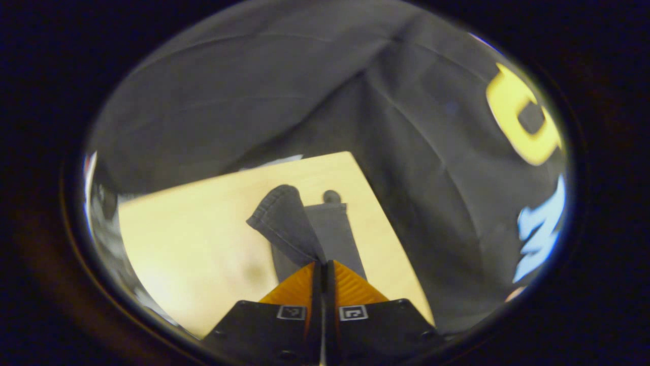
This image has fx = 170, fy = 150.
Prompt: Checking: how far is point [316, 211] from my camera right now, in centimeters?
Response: Around 40.3 cm

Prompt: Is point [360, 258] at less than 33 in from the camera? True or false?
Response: True

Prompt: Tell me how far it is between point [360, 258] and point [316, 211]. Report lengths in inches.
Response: Around 7.1 in

